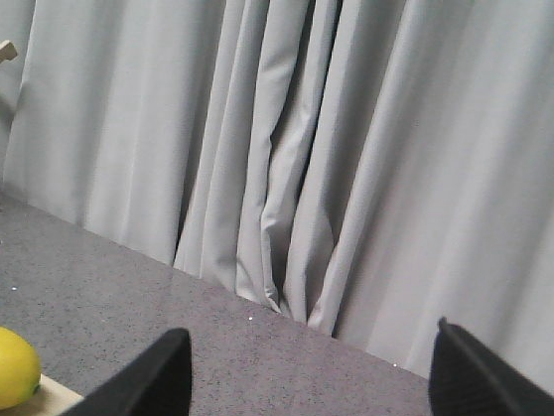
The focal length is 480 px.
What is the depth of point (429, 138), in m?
0.652
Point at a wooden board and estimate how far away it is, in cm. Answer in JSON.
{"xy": [54, 397], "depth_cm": 43.5}
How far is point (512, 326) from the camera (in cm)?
64.6
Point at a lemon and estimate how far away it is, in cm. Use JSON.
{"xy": [19, 361], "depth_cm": 39.2}
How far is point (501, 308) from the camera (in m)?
0.640
